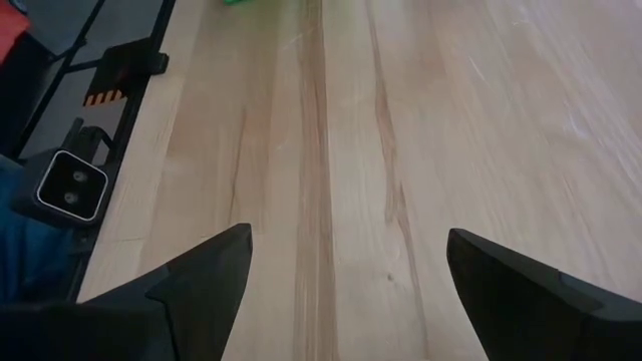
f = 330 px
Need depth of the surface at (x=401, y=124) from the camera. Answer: Roughly 23.3 cm from the viewpoint.
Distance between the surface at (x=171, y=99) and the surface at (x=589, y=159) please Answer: Approximately 32.9 cm.
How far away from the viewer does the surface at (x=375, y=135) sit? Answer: Estimated at 23.4 cm.
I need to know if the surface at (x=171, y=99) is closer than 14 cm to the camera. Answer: No.
